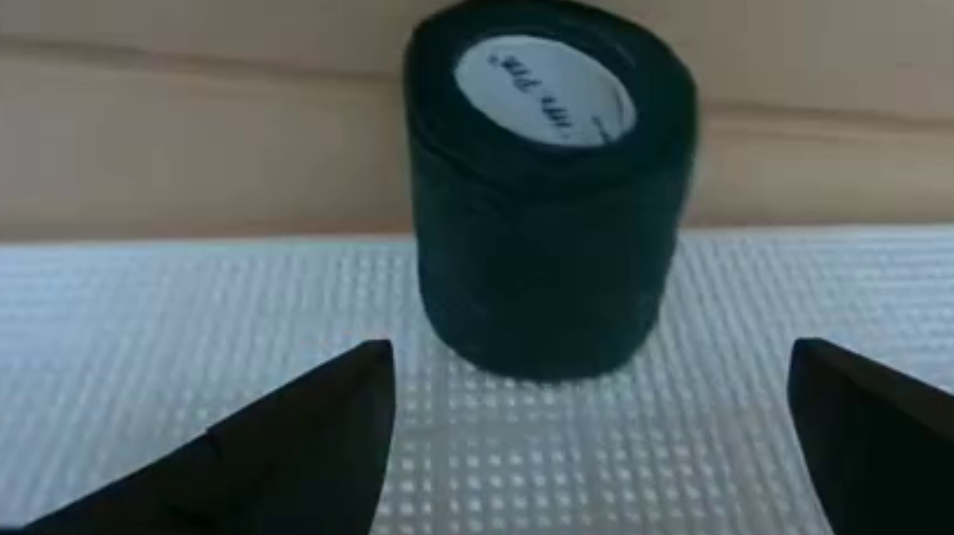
**What 3D move, in the hand's own frame, puts the fingertips on the teal-green roll @ (550, 187)?**
Left by 0.007 metres, up by 0.027 metres and back by 0.001 metres.

